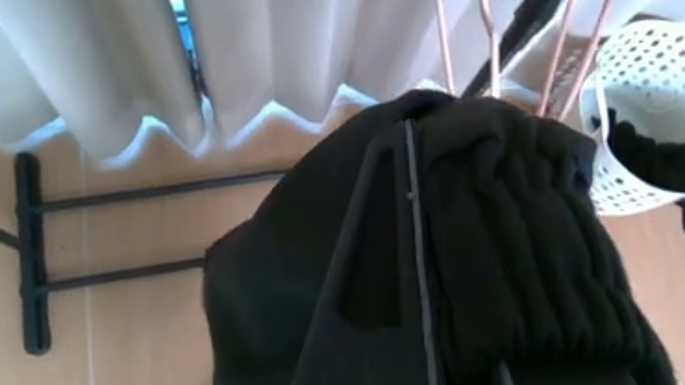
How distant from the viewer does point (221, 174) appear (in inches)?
53.84

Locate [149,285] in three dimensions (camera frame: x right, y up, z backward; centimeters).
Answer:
(-39.6, -19.2, -128.9)

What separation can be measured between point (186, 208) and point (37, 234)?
292 millimetres

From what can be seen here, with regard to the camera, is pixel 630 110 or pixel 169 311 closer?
pixel 169 311

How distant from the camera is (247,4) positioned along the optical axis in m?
0.921

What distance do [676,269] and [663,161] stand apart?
0.353 meters

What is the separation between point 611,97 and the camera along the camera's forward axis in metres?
1.488

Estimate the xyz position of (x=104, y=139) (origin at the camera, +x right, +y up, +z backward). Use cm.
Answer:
(-47.5, 10.7, -124.9)

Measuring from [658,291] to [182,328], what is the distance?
1.089 m

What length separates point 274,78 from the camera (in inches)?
49.15

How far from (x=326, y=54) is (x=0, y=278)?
2.637ft

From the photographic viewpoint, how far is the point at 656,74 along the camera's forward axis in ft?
4.534

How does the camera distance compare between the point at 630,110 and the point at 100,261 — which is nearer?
the point at 100,261

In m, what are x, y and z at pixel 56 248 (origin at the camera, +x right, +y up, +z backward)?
(-0.584, -0.114, -1.290)

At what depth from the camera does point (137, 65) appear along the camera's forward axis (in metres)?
1.076

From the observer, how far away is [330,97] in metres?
1.291

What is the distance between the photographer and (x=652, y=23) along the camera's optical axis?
48.01 inches

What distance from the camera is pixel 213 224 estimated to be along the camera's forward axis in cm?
133.4

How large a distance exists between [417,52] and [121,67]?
0.534 meters

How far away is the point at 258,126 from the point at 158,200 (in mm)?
273
